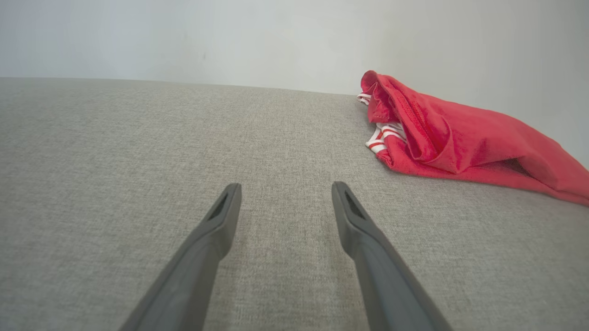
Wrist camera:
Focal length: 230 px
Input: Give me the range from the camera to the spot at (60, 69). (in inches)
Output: ~19.4 in
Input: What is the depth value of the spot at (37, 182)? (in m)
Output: ~0.135 m
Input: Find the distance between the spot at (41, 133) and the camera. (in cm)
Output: ~17.6 cm
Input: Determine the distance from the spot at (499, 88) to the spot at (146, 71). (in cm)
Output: ~77.4 cm
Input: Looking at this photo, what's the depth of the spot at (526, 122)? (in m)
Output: ~0.544 m
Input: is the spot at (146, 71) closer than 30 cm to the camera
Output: no
